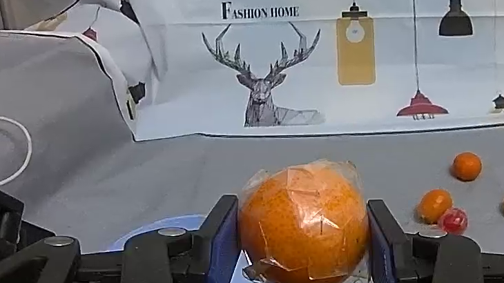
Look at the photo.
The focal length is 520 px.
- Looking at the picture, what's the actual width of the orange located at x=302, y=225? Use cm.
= 3.1
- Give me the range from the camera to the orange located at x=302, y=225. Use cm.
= 11.5
